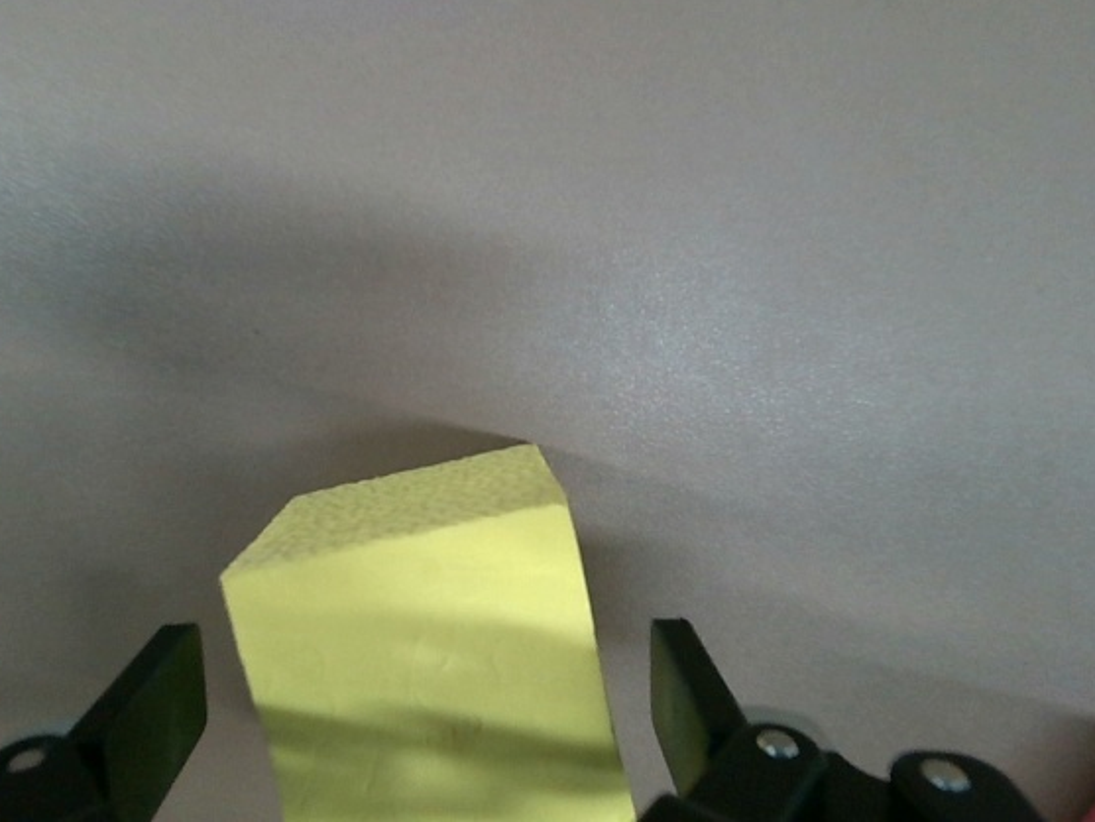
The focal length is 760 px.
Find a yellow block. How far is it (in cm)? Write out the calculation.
Location: (409, 614)
Opposite edges: (258, 705), (593, 629)
Size in pixels = sqrt((593 - 258)**2 + (705 - 629)**2) = 344 px
Actual size ~ 5.8 cm
Depth = focal length * actual size / size in pixels = 760 * 5.8 / 344 = 12.8 cm
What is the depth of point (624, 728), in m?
0.189
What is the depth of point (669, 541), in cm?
18.7
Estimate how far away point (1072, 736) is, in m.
0.191
